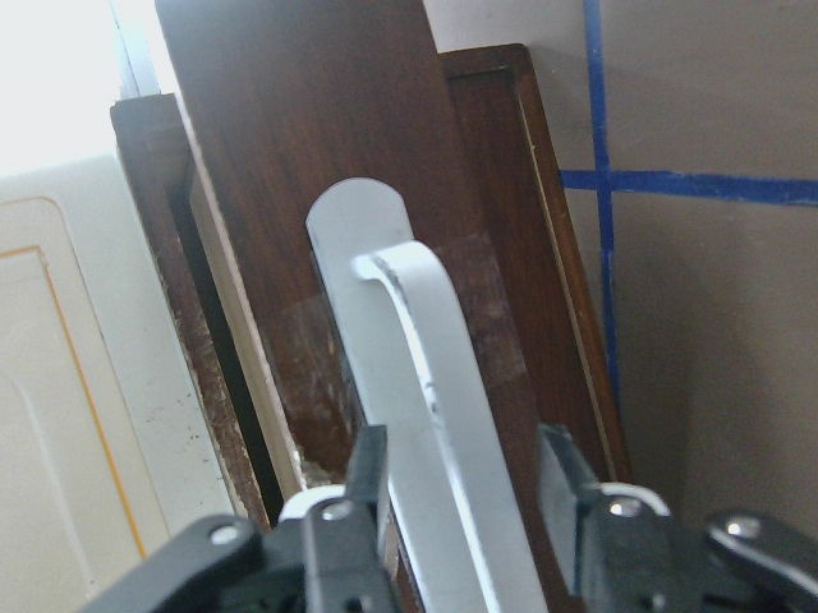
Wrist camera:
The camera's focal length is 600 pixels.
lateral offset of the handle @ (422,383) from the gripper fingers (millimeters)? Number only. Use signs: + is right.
-10

